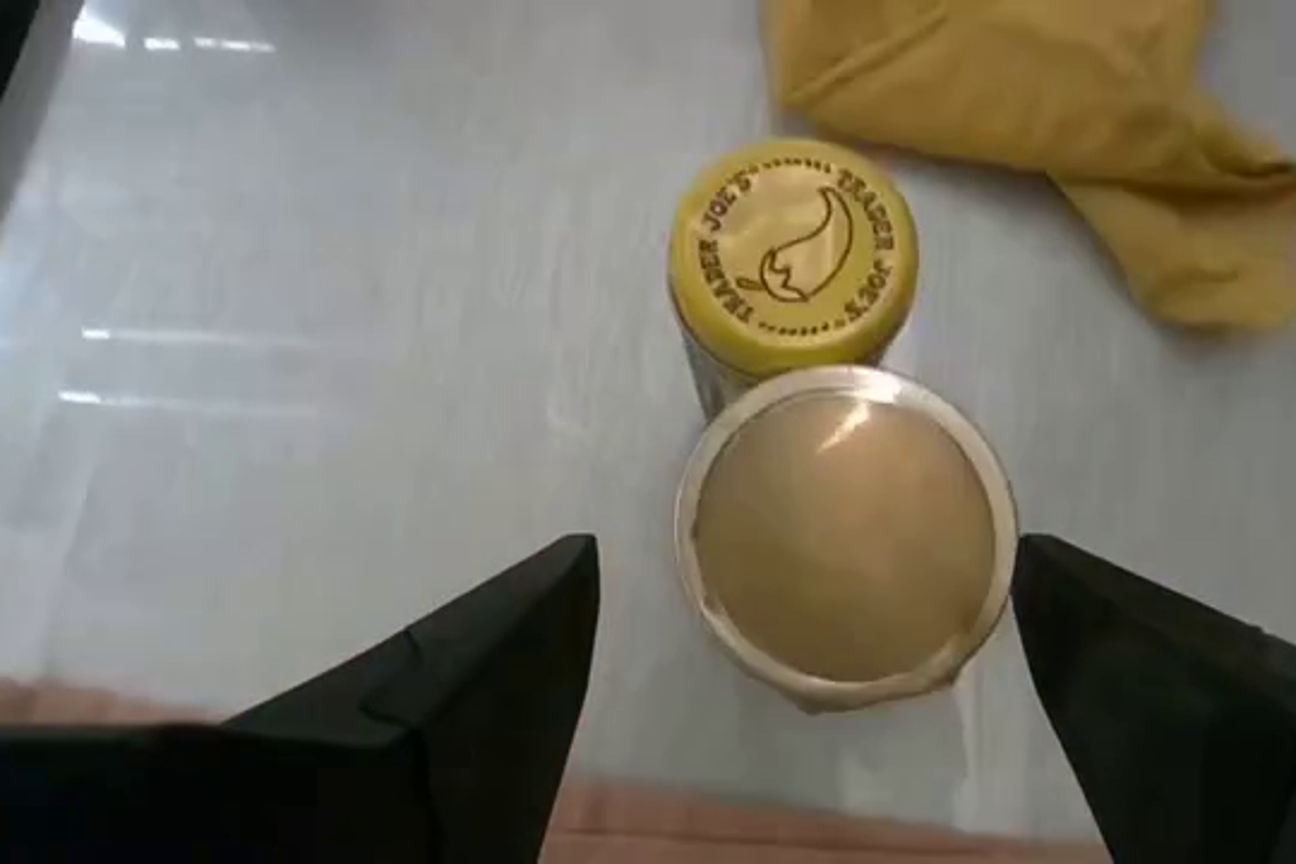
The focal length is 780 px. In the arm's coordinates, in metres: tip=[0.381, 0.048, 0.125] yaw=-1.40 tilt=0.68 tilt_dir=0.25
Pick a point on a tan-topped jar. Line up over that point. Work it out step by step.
Tan-topped jar: pixel (843, 534)
Where the gripper would land: (814, 590)
Gap right in the picture: about 0.005 m
Gap up in the picture: about 0.008 m
Picture right, in the arm's axes = (cos(yaw), sin(yaw)) = (cos(-1.40), sin(-1.40)) = (0.170, -0.985)
Picture up, in the arm's axes = (-sin(yaw), cos(yaw)) = (0.985, 0.170)
Move = gap right * picture right + gap up * picture up = 0.005 * (0.170, -0.985) + 0.008 * (0.985, 0.170) = (0.009, -0.004) m
Target = tip + move = (0.381, 0.048) + (0.009, -0.004) = (0.390, 0.044) m
Length of the move = sqrt(0.009^2 + (-0.004)^2) = 0.010 m
Lined up before moving (within 0.02 m)? 0.010 < 0.02, so yes
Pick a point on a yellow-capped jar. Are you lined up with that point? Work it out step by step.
Yellow-capped jar: pixel (793, 253)
Where the gripper would land: (814, 590)
Gap right in the picture: about -0.002 m
Gap up in the picture: about 0.062 m
Picture right, in the arm's axes = (cos(yaw), sin(yaw)) = (cos(-1.40), sin(-1.40)) = (0.170, -0.985)
Picture up, in the arm's axes = (-sin(yaw), cos(yaw)) = (0.985, 0.170)
Move = gap right * picture right + gap up * picture up = -0.002 * (0.170, -0.985) + 0.062 * (0.985, 0.170) = (0.061, 0.013) m
Target = tip + move = (0.381, 0.048) + (0.061, 0.013) = (0.442, 0.061) m
Length of the move = sqrt(0.061^2 + 0.013^2) = 0.062 m
Lined up (within 0.02 m)? 0.062 >= 0.02, so no
